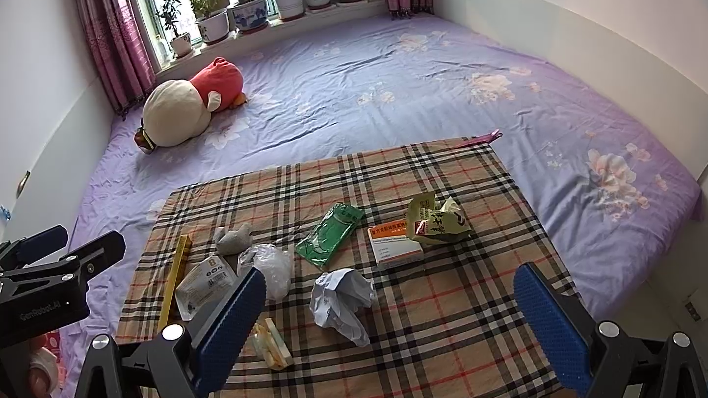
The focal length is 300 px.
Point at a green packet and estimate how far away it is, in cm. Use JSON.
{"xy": [329, 236], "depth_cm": 34.3}
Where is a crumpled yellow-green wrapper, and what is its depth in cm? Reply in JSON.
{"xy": [436, 221], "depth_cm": 30.3}
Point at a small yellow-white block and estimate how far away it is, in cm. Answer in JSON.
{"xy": [273, 343], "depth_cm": 23.5}
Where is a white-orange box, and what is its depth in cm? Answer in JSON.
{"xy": [396, 244], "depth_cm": 31.8}
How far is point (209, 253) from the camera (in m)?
0.34
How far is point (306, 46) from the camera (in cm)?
153.1
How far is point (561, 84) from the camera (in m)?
1.04
